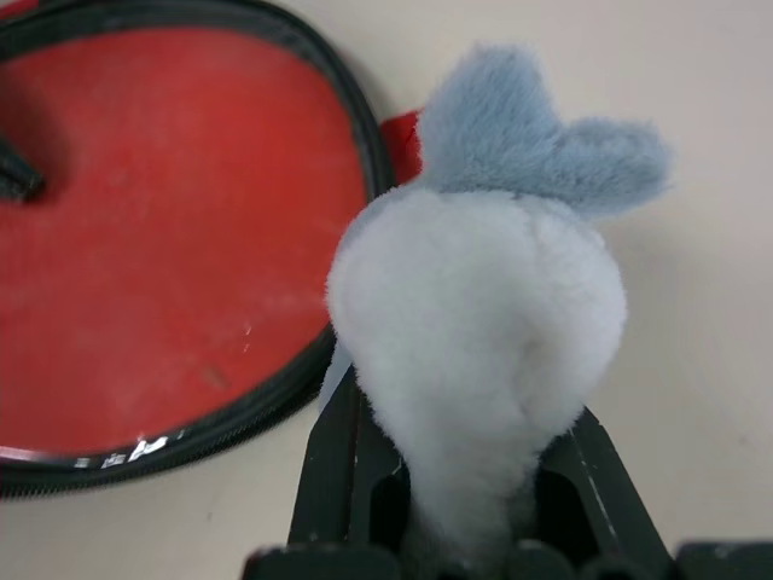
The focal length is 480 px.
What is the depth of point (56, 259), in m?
0.17
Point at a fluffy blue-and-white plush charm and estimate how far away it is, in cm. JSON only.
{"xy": [483, 301], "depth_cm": 6.0}
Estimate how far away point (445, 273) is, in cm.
6.2
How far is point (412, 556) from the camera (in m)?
0.06
